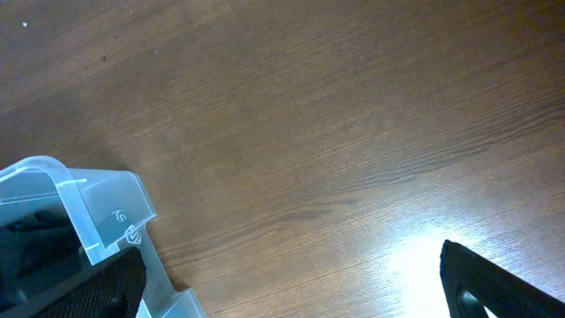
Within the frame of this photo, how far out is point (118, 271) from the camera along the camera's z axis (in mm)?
81

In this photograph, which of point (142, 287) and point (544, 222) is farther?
point (544, 222)

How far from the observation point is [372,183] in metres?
0.349

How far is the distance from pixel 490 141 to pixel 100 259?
1.400 feet

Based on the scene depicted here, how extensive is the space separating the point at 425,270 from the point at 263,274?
0.200 meters

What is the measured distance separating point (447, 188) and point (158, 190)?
358 mm

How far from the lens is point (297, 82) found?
0.352m

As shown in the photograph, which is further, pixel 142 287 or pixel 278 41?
pixel 278 41

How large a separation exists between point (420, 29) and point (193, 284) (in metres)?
0.423

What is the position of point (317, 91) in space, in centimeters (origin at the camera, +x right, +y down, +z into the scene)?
(4.6, -8.2, 35.1)

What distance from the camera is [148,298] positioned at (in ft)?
1.029

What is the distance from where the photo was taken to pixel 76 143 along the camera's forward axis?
37.0cm

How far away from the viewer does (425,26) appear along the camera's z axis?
0.342 meters

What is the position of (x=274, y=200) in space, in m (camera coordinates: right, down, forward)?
(-0.007, 0.052, 0.357)

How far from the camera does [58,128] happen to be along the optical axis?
1.217 feet

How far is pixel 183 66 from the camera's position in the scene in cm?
36.0
